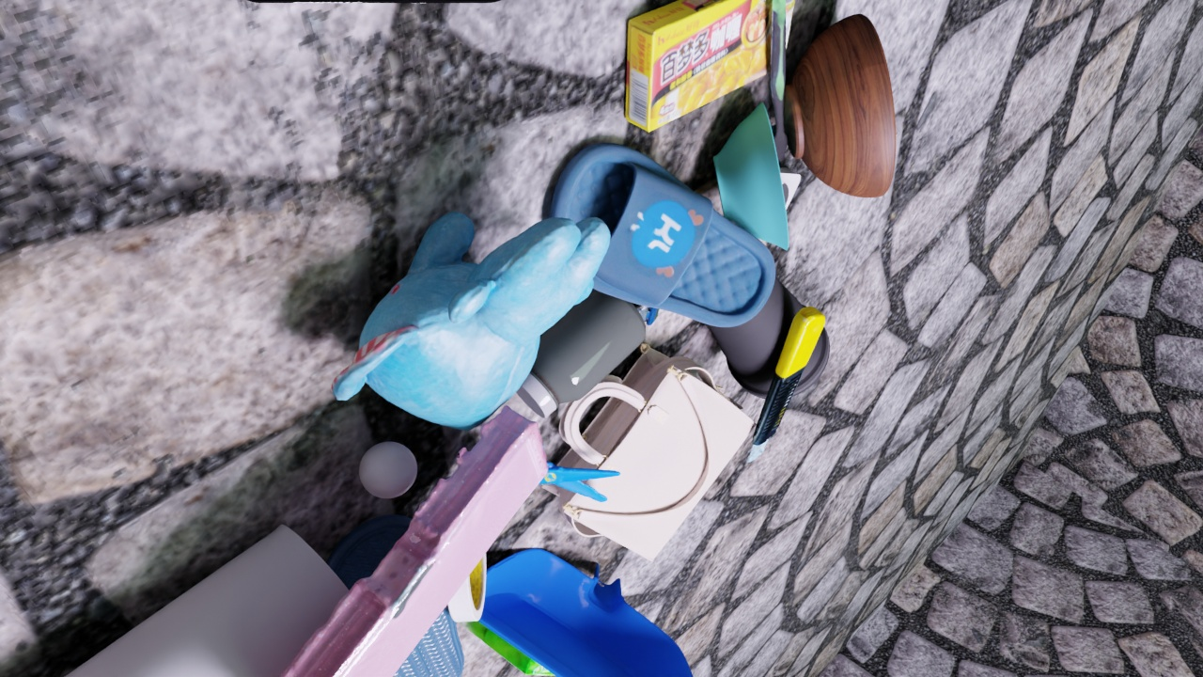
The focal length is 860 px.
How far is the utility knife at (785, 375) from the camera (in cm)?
82.0
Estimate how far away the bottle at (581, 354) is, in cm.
68.0
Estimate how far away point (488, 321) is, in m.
0.475
